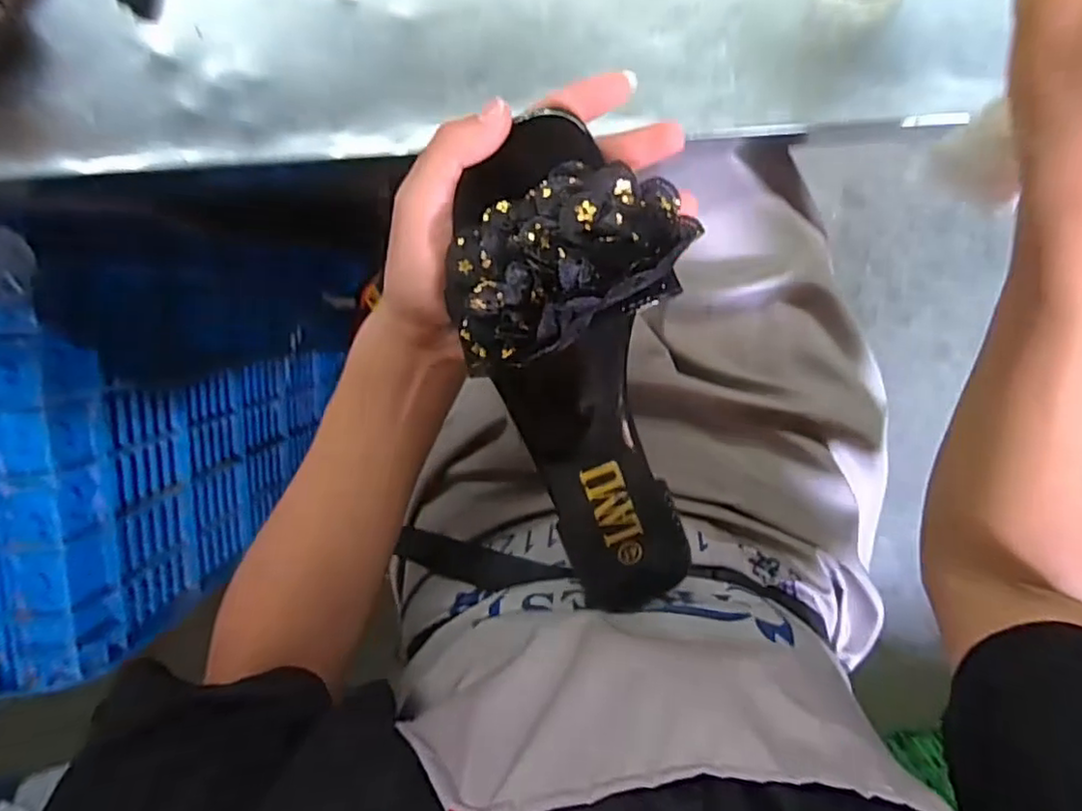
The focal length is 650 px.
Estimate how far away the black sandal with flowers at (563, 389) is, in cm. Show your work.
Endpoints: (597, 143), (585, 595)
Physical size: about 22.4 cm
Size in the image = sqrt((597 - 585)^2 + (595 - 143)^2) = 452 px
Distance = focal length * physical size / size in the image = 650 * 22.4 / 452 = 32.2 cm
